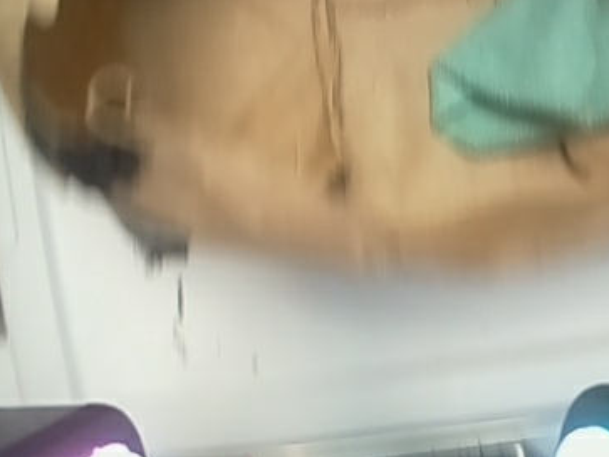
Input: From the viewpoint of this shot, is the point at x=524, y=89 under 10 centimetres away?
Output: no
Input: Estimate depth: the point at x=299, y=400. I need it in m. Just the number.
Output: 0.255
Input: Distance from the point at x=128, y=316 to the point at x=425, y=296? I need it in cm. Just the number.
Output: 14.3
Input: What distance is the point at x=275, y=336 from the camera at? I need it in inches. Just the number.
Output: 10.2
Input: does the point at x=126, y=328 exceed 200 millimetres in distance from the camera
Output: yes
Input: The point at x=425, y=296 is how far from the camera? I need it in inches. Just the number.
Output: 9.8
